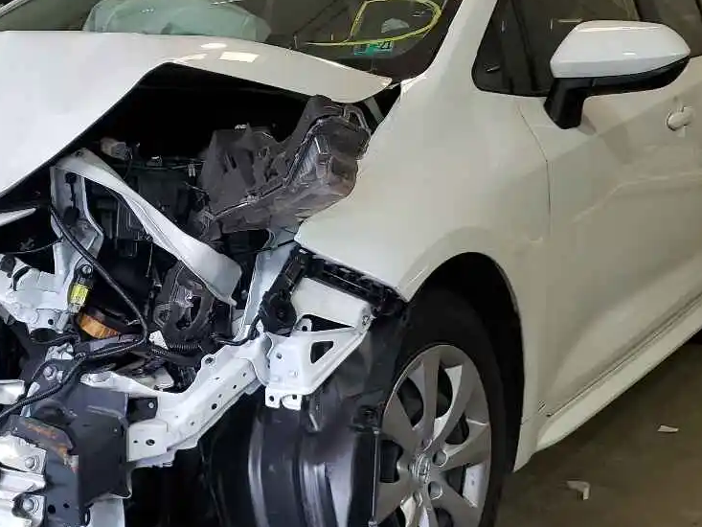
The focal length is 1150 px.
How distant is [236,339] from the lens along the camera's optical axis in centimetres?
172

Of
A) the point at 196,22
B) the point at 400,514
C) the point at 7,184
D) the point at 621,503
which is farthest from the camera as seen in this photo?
the point at 621,503

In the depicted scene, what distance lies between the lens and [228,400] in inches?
67.1

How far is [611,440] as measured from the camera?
132 inches

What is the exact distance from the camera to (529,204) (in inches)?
88.8

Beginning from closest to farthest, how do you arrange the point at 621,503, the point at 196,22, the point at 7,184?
the point at 7,184 → the point at 196,22 → the point at 621,503

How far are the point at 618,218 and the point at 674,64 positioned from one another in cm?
39

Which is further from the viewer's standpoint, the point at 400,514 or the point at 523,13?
the point at 523,13

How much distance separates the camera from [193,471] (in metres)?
1.87

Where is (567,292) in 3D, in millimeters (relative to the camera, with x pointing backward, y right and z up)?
(-2458, 438, -61)

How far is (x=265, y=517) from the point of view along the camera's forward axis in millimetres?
1801

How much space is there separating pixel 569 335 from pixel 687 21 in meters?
1.39

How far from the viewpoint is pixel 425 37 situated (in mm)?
2255

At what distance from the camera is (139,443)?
1.64 metres

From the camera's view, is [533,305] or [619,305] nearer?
[533,305]

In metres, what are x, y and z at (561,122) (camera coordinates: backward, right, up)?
(-2.44, 0.42, 0.29)

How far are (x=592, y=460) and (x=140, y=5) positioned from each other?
5.56 ft

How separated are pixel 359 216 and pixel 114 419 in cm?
51

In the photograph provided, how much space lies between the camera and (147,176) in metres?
1.73

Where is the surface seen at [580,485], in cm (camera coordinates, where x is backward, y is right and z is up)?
(-299, 57, -56)

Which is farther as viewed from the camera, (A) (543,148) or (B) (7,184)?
(A) (543,148)

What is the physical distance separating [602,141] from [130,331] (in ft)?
4.21

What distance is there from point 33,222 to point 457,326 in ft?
2.52
